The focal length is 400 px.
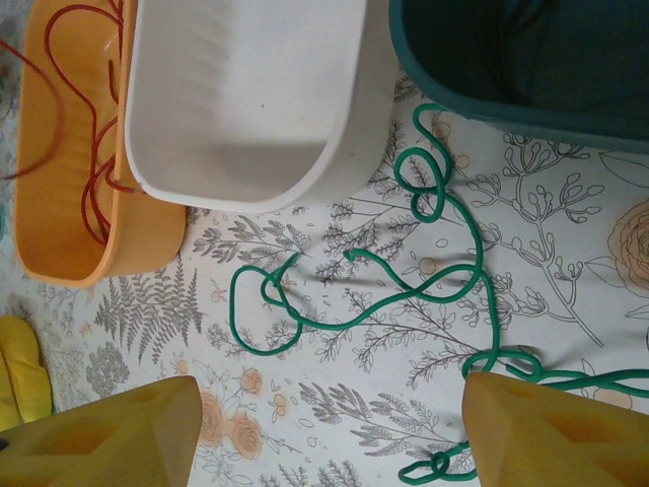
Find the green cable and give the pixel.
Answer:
[348,325]

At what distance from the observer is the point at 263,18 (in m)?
0.269

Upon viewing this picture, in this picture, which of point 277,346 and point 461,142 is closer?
point 461,142

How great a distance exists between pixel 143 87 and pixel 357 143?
155 millimetres

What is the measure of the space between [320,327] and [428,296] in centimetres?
7.3

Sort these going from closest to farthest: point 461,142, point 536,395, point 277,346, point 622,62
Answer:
point 536,395 < point 622,62 < point 461,142 < point 277,346

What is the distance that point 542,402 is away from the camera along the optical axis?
74mm

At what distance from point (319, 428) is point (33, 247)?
0.282 metres

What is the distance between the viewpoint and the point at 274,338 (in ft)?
0.842

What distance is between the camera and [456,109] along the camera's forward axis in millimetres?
133

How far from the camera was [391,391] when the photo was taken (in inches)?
8.32

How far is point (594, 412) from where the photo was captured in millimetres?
70

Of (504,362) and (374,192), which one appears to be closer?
(504,362)

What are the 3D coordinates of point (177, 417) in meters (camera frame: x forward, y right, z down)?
(0.081, -0.031, 0.036)

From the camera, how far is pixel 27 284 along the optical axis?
467mm

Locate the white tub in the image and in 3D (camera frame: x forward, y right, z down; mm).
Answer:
(255,91), at (271, -50, -104)

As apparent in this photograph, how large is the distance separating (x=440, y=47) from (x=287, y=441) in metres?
0.235

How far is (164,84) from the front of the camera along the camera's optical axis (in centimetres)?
25.5

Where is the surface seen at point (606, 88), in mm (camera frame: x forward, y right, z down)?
(162, 116, -64)
